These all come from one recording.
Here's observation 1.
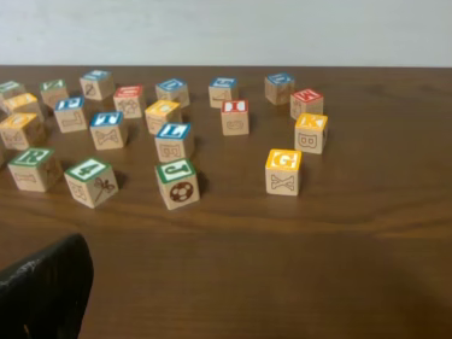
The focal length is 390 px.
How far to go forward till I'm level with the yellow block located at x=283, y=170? about 0.227 m
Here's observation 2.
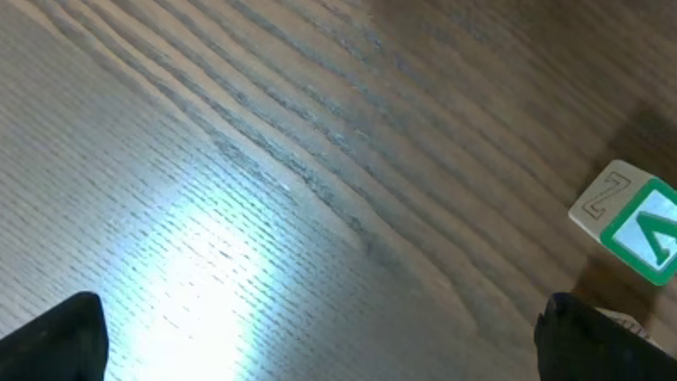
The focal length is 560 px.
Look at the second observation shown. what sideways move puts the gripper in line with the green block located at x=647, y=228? right 0.118 m
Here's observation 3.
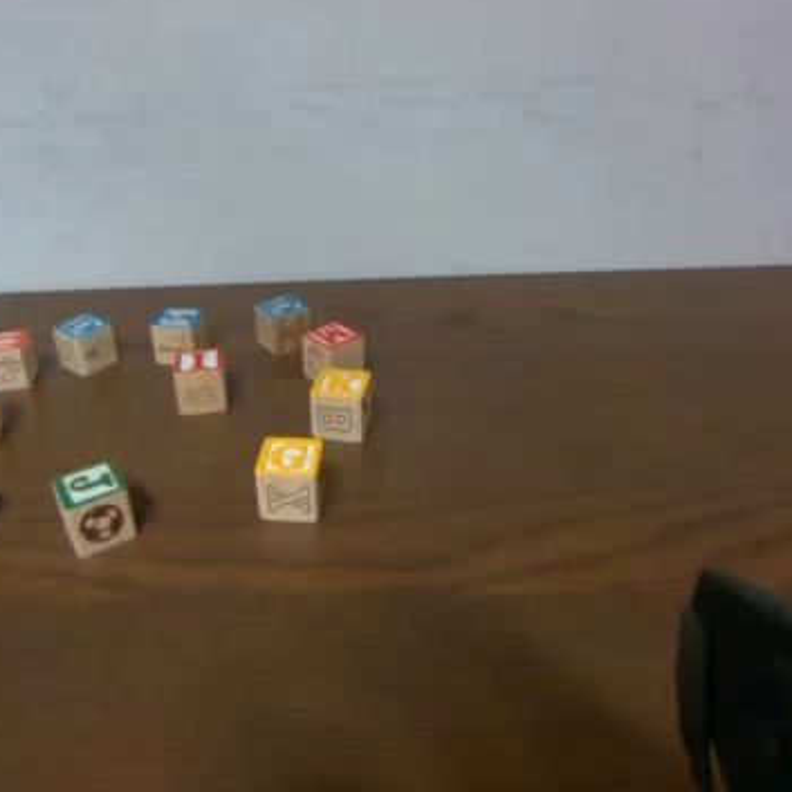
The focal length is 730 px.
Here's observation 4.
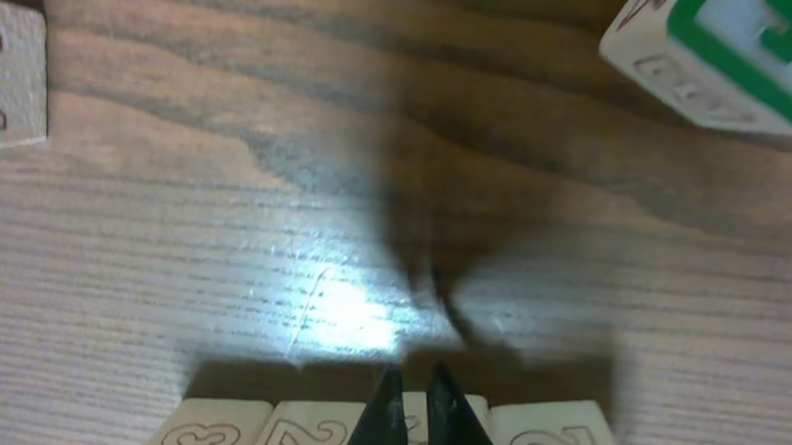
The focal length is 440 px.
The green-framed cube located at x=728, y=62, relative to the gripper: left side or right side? right
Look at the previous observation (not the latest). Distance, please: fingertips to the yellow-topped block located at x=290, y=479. about 0.255 m
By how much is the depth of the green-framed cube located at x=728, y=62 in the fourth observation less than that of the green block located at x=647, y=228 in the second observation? 0.129 m
